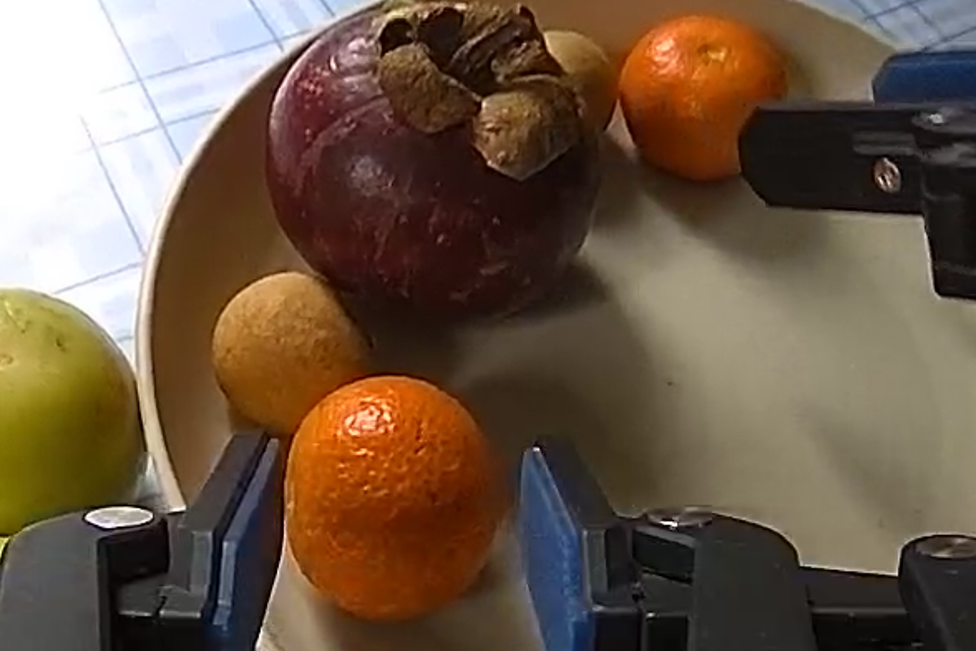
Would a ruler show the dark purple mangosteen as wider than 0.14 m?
No
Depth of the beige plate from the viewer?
Approximately 0.231 m
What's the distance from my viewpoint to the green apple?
Approximately 0.182 m
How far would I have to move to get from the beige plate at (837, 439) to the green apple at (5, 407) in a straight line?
Approximately 0.155 m
